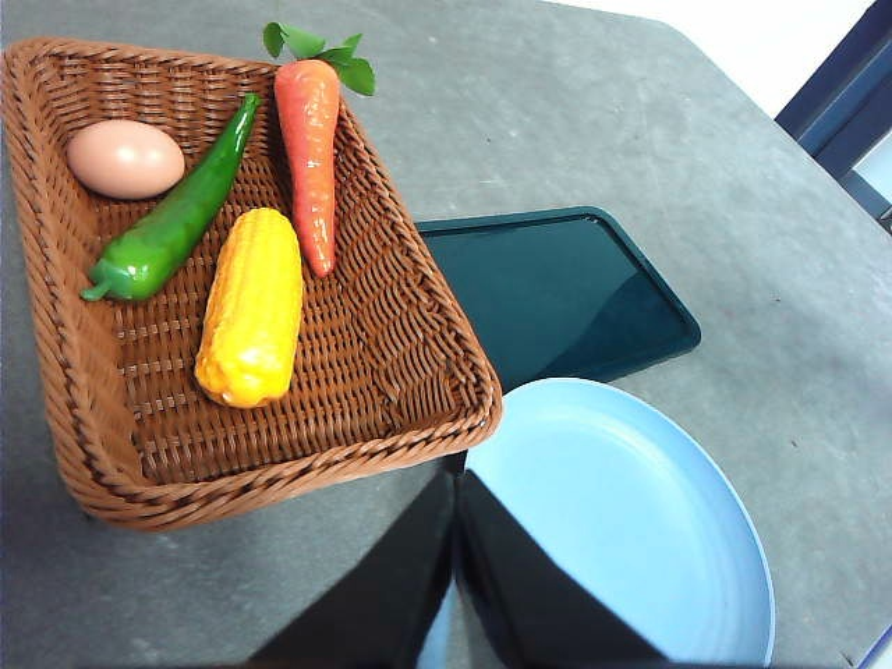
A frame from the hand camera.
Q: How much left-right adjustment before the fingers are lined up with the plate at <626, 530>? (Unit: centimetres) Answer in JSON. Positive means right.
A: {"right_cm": 10}
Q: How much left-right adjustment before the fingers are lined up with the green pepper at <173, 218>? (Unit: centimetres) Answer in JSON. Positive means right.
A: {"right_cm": -15}
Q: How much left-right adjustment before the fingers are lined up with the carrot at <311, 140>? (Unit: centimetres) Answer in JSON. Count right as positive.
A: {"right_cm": -9}
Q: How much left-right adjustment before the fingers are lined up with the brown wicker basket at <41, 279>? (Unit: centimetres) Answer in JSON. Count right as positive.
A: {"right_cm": -18}
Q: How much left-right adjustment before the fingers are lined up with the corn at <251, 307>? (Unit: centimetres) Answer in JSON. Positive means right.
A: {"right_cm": -10}
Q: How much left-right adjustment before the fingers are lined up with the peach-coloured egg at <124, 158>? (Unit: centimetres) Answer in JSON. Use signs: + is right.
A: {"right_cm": -18}
